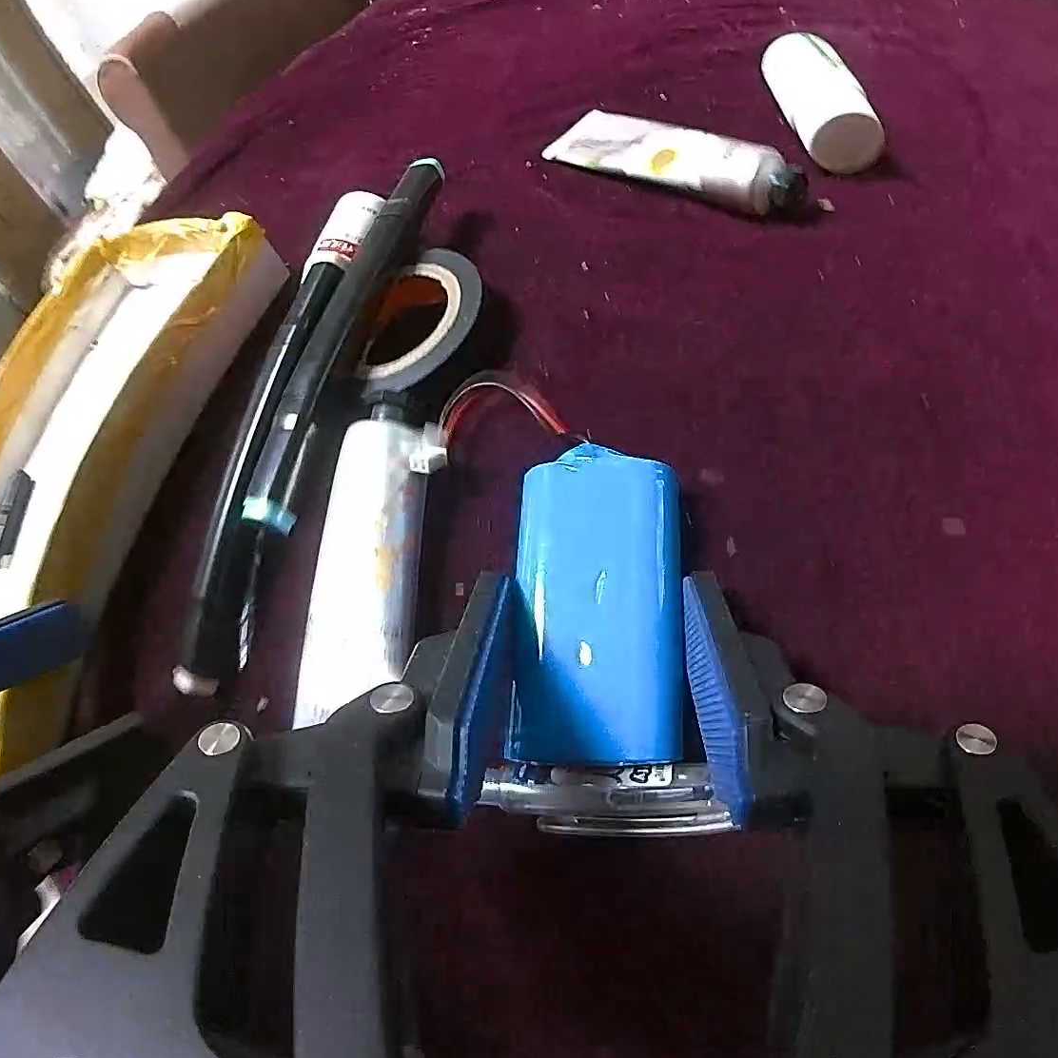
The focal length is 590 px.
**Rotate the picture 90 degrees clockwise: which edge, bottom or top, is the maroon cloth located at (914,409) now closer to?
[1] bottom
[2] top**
1

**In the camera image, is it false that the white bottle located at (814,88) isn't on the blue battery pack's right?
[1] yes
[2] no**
1

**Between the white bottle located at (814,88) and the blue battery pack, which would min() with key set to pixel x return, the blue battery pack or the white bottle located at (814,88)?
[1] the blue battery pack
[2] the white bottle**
1

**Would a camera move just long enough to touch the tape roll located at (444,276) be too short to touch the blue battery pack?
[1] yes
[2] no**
2

